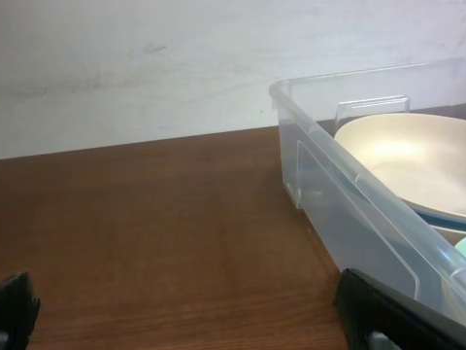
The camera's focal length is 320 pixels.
1. Does the container at pixel x=379, y=239 lie on the left-hand or right-hand side of the gripper? Reply in plain English.
To grasp the container at pixel x=379, y=239, the jaws have to slide right.
2. How far must the jaws travel forward to reach the level of the container at pixel x=379, y=239? A rough figure will do. Reply in plain English.
The forward offset of the container at pixel x=379, y=239 from the gripper's fingertips along the gripper's pointing direction is 10 centimeters.
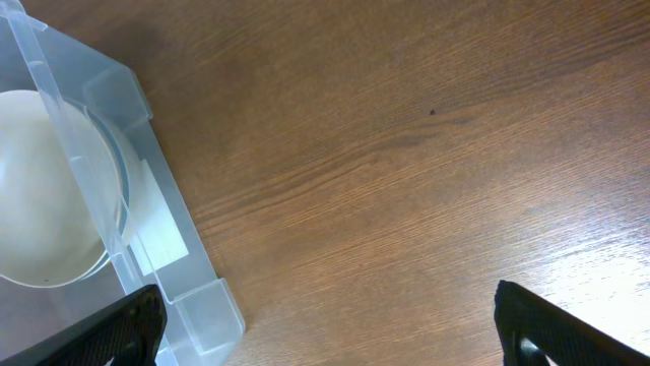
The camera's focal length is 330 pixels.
3. Does the container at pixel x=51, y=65 lie on the left-hand or right-hand side of the gripper? Reply in plain English.
To grasp the container, the jaws have to slide left.
4. How far must the jaws travel forward to reach the level of the container? A rough figure will do. Reply in plain English.
The forward offset of the container from the gripper's fingertips along the gripper's pointing direction is 21 centimeters.
